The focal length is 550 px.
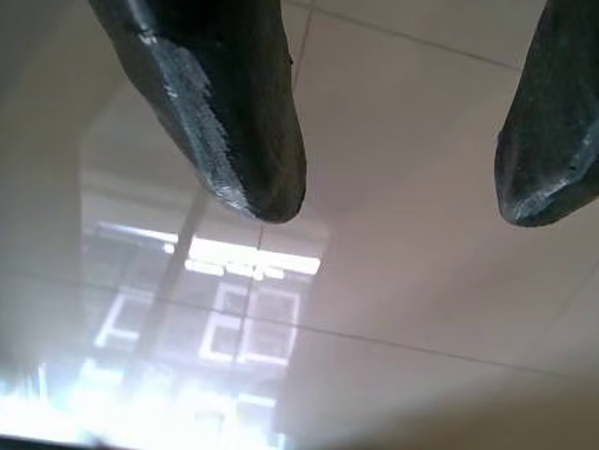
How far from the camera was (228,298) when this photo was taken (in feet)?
3.33

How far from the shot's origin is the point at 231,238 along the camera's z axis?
3.083 feet

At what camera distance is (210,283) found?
99.8 centimetres

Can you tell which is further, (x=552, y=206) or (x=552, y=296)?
(x=552, y=296)

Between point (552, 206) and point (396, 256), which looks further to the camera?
point (396, 256)

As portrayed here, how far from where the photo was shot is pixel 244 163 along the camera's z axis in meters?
0.08

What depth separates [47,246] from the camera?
3.214ft

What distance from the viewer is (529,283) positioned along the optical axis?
93.9 centimetres

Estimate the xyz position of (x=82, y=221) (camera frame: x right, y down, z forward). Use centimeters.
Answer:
(-35.7, -0.4, 94.6)

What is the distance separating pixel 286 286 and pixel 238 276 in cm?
8.6

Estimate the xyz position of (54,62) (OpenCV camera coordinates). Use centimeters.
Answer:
(-35.7, -23.6, 85.9)

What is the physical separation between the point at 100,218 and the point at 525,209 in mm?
925

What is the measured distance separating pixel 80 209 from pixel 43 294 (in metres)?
0.22

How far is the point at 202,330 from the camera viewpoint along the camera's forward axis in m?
1.07

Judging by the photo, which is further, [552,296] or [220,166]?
[552,296]

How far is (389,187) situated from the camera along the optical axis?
0.85 meters

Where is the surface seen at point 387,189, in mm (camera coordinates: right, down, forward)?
(137, -55, 858)

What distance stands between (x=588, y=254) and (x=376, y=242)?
1.192 ft

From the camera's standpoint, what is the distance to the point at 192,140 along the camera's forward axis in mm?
74

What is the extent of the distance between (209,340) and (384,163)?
504mm

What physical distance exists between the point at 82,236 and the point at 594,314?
922 mm
